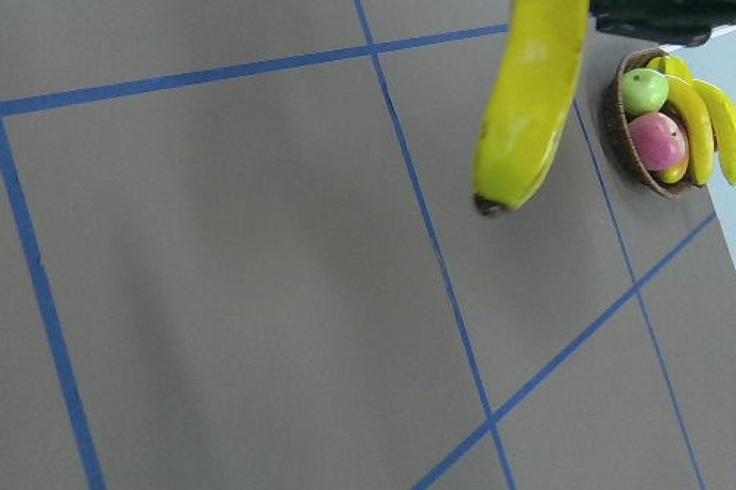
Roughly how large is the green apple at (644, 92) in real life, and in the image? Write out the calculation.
True size ≈ 6.4 cm
Edges: (621, 92), (667, 92)
Size in pixels = 667 - 621 = 46 px
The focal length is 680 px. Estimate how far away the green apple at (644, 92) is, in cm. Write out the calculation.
Depth = focal length * true size / size in pixels = 680 * 6.4 / 46 = 94.6 cm
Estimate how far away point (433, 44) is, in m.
0.77
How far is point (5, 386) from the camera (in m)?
0.40
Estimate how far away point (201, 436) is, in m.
0.47
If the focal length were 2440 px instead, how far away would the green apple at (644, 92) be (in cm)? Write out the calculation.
Depth = focal length * true size / size in pixels = 2440 * 6.4 / 46 = 339.5 cm
